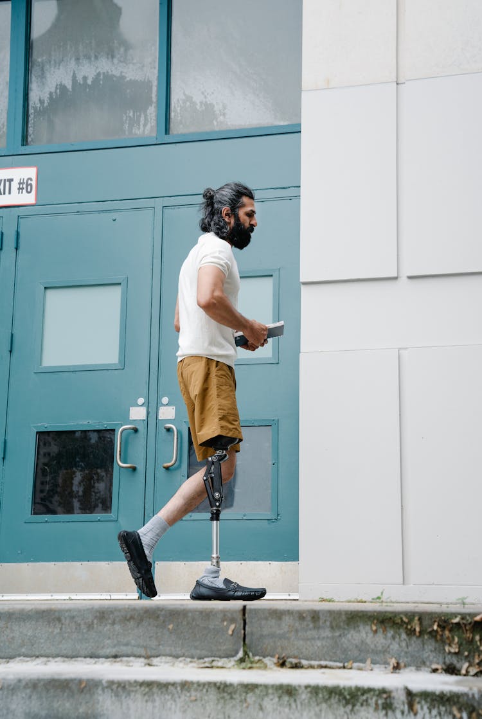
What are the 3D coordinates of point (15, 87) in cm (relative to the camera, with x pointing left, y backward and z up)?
(145, -609, 175)

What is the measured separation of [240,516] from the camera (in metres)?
5.22

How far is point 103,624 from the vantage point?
134 inches

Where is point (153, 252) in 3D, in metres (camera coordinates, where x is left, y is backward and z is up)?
(0.52, -5.66, 0.64)

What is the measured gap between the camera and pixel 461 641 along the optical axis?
322cm

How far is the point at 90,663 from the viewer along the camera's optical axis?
133 inches

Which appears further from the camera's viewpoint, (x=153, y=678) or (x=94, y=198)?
(x=94, y=198)

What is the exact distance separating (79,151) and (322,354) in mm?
2576

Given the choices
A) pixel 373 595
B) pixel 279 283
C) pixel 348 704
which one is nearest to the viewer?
pixel 348 704

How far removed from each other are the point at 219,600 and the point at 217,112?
125 inches

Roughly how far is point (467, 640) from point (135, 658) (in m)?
1.16

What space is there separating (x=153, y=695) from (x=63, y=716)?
320 millimetres

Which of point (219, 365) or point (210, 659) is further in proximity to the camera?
point (219, 365)

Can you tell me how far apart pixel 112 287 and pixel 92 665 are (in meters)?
2.81

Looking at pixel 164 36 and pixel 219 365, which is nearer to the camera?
pixel 219 365

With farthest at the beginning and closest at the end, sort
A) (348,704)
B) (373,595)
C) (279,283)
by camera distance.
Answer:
(279,283) > (373,595) > (348,704)

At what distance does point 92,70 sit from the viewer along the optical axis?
6.09 m

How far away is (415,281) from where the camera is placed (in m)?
4.17

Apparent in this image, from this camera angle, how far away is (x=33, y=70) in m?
6.16

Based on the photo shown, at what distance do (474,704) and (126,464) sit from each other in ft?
9.42

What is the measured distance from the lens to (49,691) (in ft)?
10.4

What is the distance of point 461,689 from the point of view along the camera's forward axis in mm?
2912

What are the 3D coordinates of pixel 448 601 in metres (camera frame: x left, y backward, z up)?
(-0.84, -3.84, -0.98)
